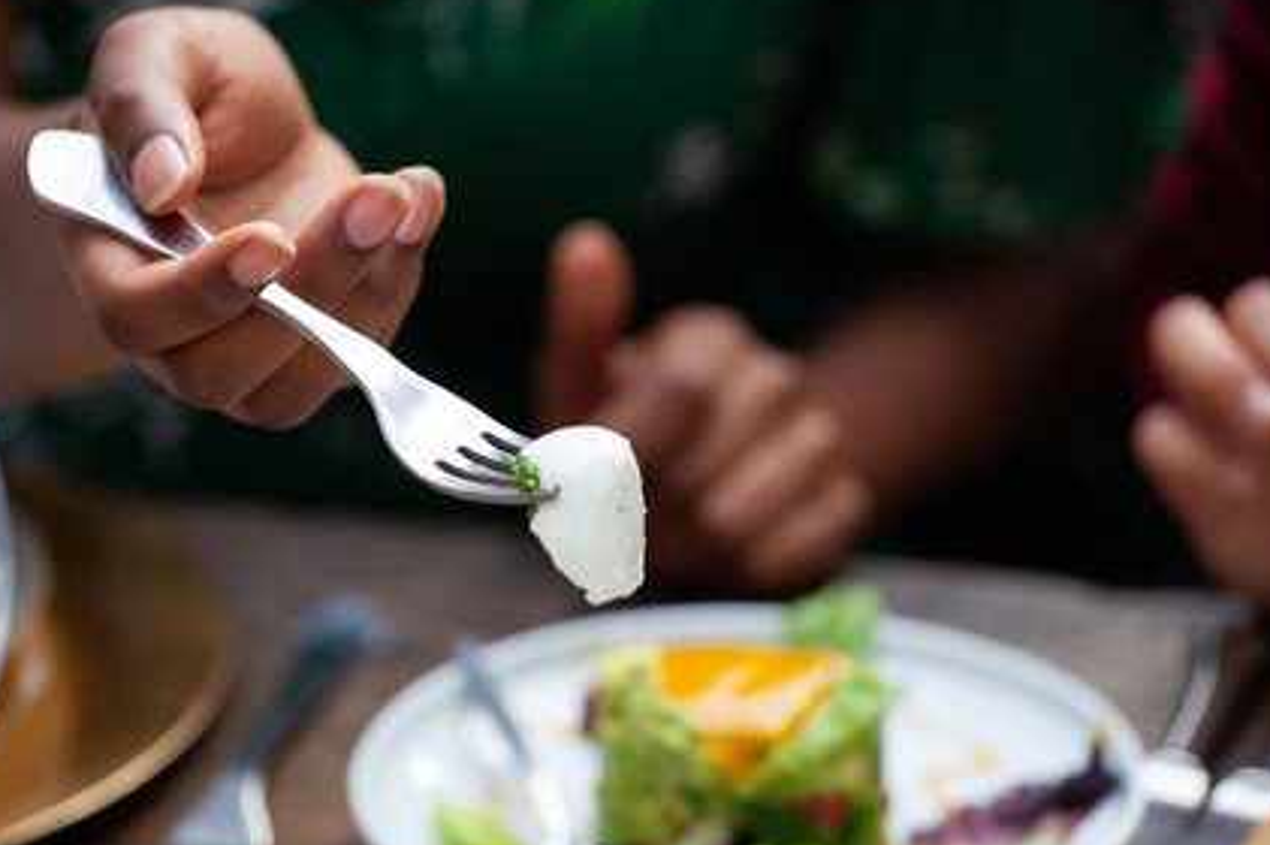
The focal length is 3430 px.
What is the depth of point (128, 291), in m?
0.93
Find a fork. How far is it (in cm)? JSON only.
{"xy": [378, 372], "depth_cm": 93.1}
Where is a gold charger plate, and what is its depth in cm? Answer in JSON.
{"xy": [79, 680], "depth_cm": 122.8}
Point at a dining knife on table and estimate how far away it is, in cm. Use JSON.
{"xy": [1177, 768], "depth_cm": 114.9}
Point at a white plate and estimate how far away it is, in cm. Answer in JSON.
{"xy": [927, 768], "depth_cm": 118.5}
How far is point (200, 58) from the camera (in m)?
1.01
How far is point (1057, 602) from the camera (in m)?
1.31
